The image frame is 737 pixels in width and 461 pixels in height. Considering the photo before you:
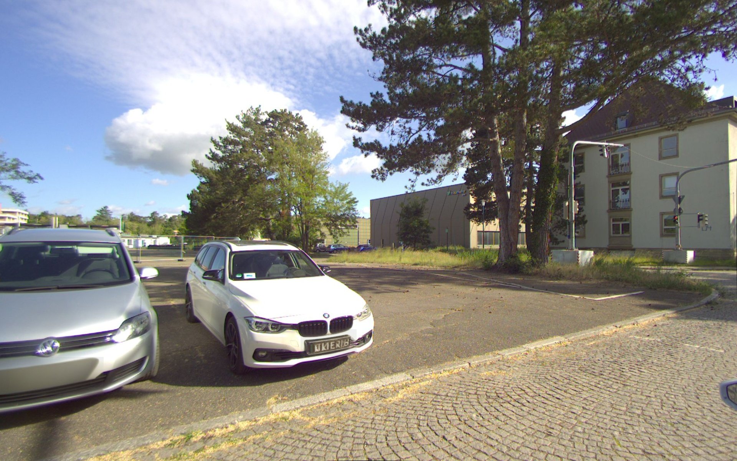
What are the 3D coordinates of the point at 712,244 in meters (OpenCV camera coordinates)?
(29.20, 0.91, 32.34)

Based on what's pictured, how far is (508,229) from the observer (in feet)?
55.8

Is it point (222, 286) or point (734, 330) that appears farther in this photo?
point (734, 330)

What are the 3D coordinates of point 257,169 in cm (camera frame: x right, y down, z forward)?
(-1415, -761, 4710)

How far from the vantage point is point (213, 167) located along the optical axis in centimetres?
4553

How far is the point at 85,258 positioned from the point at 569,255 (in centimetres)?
1894

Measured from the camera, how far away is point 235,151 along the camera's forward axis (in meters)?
46.1

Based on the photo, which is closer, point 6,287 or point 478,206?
point 6,287

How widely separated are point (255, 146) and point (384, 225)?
102 feet

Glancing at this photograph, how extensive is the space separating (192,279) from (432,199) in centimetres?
5798

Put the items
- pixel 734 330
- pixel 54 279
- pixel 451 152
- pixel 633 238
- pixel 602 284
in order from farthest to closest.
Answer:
pixel 633 238
pixel 451 152
pixel 602 284
pixel 734 330
pixel 54 279

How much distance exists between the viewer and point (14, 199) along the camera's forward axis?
12209 millimetres

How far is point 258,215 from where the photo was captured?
169 feet

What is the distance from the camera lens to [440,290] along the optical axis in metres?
10.4

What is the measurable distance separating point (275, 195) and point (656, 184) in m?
39.0

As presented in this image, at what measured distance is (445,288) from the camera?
1076 cm

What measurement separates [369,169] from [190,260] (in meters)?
12.5

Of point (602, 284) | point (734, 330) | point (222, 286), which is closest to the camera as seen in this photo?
point (222, 286)

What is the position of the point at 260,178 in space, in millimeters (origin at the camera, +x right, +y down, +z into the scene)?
(-13478, -6366, 45729)

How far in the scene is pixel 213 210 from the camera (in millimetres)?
44897

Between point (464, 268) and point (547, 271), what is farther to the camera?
point (464, 268)

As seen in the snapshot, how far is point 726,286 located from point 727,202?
89.2 ft

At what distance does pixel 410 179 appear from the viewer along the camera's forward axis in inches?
563
